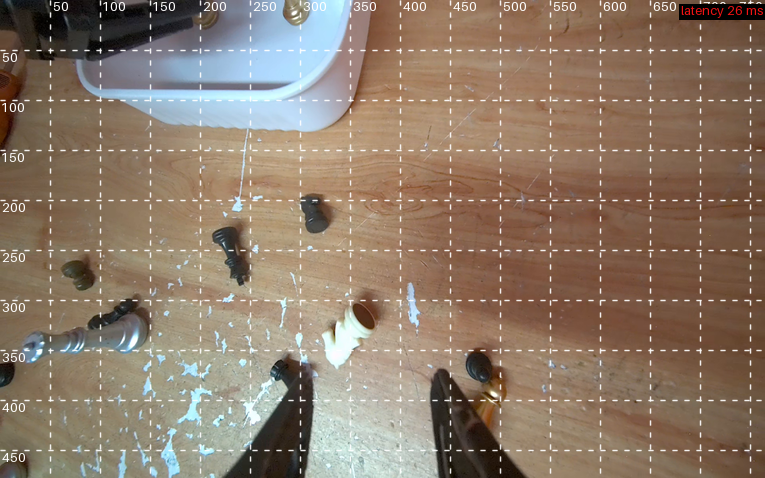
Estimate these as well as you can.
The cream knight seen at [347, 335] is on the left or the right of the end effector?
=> left
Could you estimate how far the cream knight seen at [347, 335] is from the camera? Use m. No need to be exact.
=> 0.18
